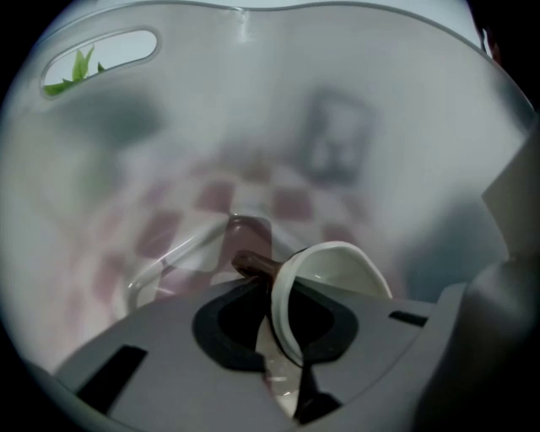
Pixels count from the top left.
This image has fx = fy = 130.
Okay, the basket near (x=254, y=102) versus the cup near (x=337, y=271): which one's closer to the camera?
cup
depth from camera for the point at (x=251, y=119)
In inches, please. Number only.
9.2
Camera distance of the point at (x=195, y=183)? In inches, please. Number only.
8.9
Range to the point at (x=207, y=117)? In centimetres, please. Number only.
23.0
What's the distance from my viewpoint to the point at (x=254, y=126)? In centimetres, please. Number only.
24.1
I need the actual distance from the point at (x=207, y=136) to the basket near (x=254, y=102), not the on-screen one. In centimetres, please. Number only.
12.9
